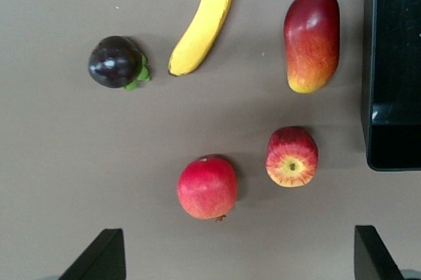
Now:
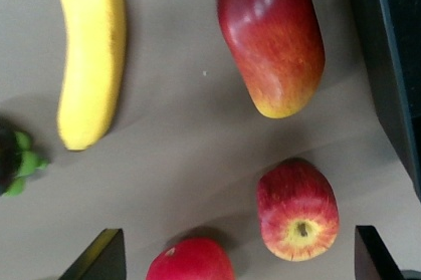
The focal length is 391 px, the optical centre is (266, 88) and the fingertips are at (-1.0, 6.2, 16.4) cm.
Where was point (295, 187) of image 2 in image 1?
[296, 137]
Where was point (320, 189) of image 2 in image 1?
[310, 144]
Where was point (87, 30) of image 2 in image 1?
[211, 7]
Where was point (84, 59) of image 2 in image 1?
[203, 22]
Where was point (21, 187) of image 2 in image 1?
[133, 87]
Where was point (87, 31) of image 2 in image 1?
[211, 8]
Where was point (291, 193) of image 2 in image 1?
[293, 140]
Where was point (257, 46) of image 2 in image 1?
[301, 44]
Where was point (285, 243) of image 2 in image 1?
[279, 170]
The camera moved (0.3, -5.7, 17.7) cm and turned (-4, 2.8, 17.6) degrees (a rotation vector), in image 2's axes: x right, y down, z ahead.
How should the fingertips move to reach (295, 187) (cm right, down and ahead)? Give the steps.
Same point in image 1: (296, 137)
Lens distortion: small
Corrected for the turn = (296, 137) rotated by (4, -2.8, -17.6) degrees = (286, 101)
Parallax in y = 101 − 187 = -86 px
Pixels from centre = 101 − 88 = 13 px
Depth = (focal length × move down − pixels from centre × move ahead) ÷ parallax = (391 × (-5.7) − 13 × 17.7) ÷ (-86) = (-2228.7 − 230.1) ÷ (-86) = -2458.8 ÷ (-86) = 28.6 cm
Right of the camera = (x − centre x) × depth ÷ focal length = (295 − 266) × 28.6 ÷ 391 = 2.1 cm
Down from the camera = (y − centre y) × depth ÷ focal length = (187 − 88) × 28.6 ÷ 391 = 7.2 cm
From the fingertips = (right, down, depth) − fingertips = (2.1, 7.2, 28.6) − (-1.0, 6.2, 16.4) = (3.1, 1.0, 12.2) cm
Between the fingers? no
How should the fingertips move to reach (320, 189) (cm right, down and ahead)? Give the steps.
Same point in image 1: (310, 144)
Lens distortion: small
Corrected for the turn = (310, 144) rotated by (4, -2.8, -17.6) degrees = (301, 104)
Parallax in y = 104 − 189 = -85 px
Pixels from centre = 104 − 88 = 16 px
Depth = (focal length × move down − pixels from centre × move ahead) ÷ parallax = (391 × (-5.7) − 16 × 17.7) ÷ (-85) = (-2228.7 − 283.2) ÷ (-85) = -2511.9 ÷ (-85) = 29.6 cm
Right of the camera = (x − centre x) × depth ÷ focal length = (320 − 266) × 29.6 ÷ 391 = 4.1 cm
Down from the camera = (y − centre y) × depth ÷ focal length = (189 − 88) × 29.6 ÷ 391 = 7.6 cm
From the fingertips = (right, down, depth) − fingertips = (4.1, 7.6, 29.6) − (-1.0, 6.2, 16.4) = (5.1, 1.4, 13.2) cm
Between the fingers? no
